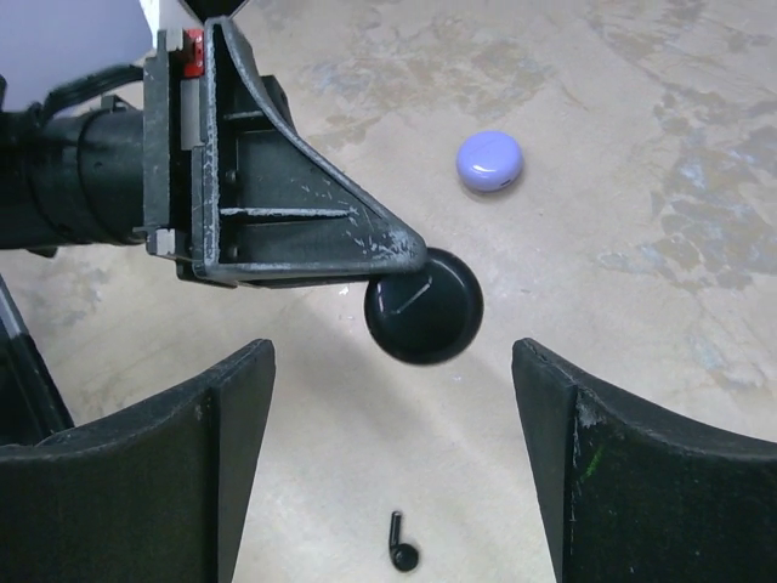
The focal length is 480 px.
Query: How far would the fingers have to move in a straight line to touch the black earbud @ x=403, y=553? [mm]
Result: 185 mm.
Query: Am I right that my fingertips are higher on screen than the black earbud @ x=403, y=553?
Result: Yes.
